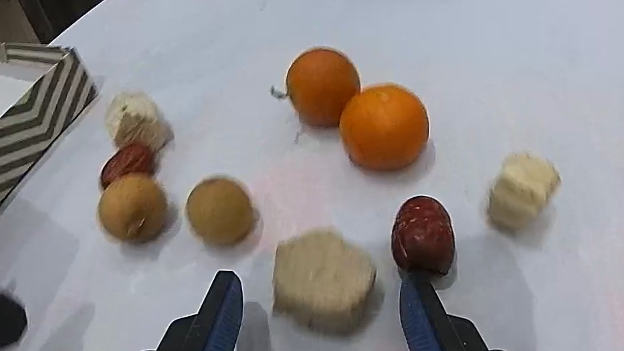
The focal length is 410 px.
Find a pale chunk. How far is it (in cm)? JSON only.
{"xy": [325, 280], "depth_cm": 11.5}
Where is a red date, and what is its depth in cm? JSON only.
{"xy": [423, 235], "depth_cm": 12.2}
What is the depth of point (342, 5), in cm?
24.6
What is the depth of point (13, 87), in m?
0.268
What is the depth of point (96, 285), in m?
0.146
